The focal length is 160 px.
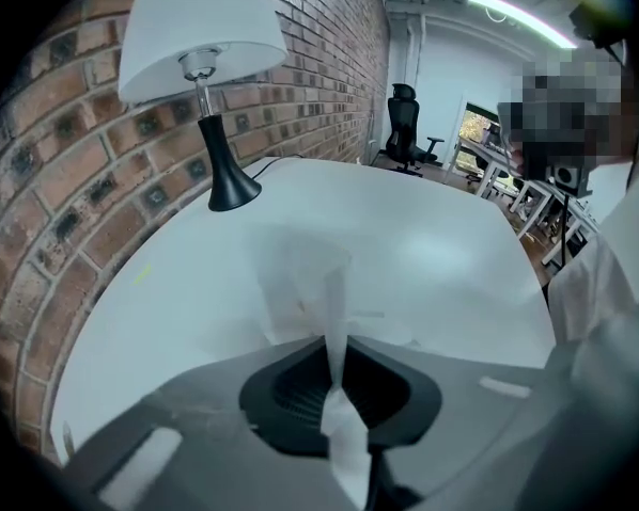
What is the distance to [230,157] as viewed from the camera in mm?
209

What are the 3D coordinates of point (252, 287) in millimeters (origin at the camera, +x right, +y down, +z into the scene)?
(-61, 29, 140)

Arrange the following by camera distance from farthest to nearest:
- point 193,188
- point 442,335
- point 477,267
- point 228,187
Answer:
1. point 193,188
2. point 228,187
3. point 477,267
4. point 442,335

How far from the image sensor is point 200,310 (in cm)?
12.7

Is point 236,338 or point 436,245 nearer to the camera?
point 236,338

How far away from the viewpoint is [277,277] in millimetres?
146

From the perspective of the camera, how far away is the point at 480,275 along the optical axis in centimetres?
12.7

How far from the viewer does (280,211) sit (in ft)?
0.70

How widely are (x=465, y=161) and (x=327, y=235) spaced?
10.696 ft

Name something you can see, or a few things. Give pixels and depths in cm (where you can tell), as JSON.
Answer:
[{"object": "brick wall", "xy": [338, 73]}, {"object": "tissue", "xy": [300, 282], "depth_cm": 14.3}, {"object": "table lamp", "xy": [202, 73]}]

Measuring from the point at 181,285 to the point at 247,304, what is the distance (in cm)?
9.0

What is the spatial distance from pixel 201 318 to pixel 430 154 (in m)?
2.15

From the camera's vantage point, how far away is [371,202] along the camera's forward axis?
0.721ft

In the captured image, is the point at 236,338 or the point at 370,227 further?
the point at 370,227

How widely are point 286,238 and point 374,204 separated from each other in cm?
13.1

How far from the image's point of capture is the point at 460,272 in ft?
0.44

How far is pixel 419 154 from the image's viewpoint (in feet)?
4.57

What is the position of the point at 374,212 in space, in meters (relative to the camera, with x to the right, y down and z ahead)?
(0.072, -0.057, 0.202)
